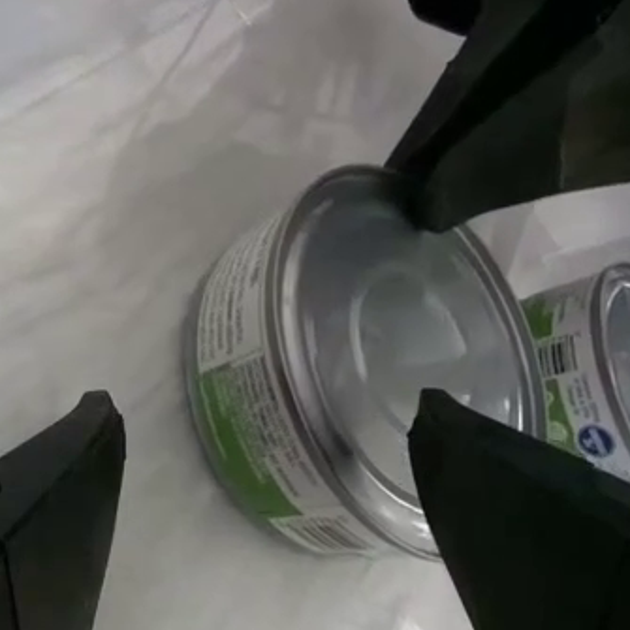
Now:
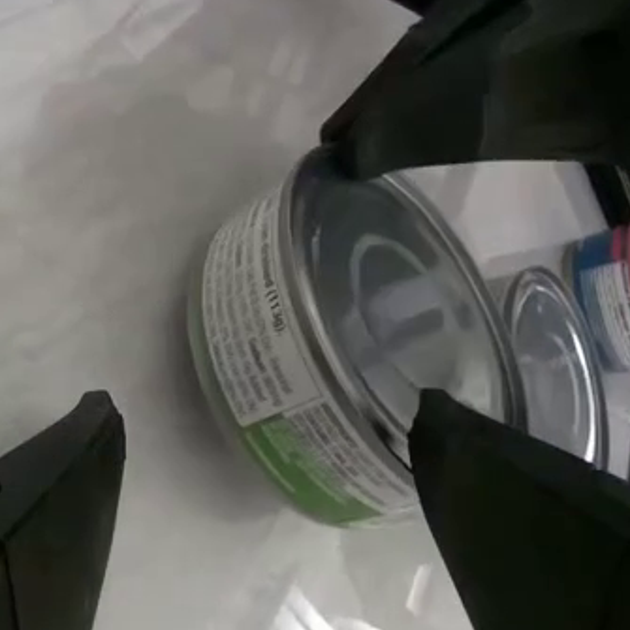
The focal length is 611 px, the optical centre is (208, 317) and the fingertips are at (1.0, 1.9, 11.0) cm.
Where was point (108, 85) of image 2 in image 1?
[159, 141]
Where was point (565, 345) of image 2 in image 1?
out of view
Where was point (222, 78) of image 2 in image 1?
[270, 122]
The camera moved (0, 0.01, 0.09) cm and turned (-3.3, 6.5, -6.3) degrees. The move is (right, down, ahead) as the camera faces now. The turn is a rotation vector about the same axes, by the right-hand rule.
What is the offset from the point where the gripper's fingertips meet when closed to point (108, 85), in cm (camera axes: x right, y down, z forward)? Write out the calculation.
Match in image 1: (159, 141)
Lens distortion: small
Without the rotation = (159, 141) rotated by (3.3, -6.5, 6.3) degrees = (109, 91)
Disparity in y = 91 - 85 = 6 px, too small to triangulate
Estimated depth: about 14.2 cm
Right of the camera = (x - centre x) * depth / focal length = (108 - 208) * 14.2 / 611 = -2.3 cm
Down from the camera = (y - centre y) * depth / focal length = (85 - 317) * 14.2 / 611 = -5.4 cm
From the fingertips = (right, down, depth) - fingertips = (-2.3, -5.4, 14.2) - (1.0, 1.9, 11.0) = (-3.3, -7.3, 3.2) cm
Between the fingers? no
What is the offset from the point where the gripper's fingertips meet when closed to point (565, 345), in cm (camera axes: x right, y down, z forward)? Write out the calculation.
Match in image 1: out of view, so can't triangulate
Estimated depth: about 22.0 cm
Right of the camera = (x - centre x) * depth / focal length = (565 - 208) * 22.0 / 611 = 12.9 cm
Down from the camera = (y - centre y) * depth / focal length = (345 - 317) * 22.0 / 611 = 1.0 cm
From the fingertips = (right, down, depth) - fingertips = (12.9, 1.0, 22.0) - (1.0, 1.9, 11.0) = (11.9, -0.9, 11.0) cm
Between the fingers? no
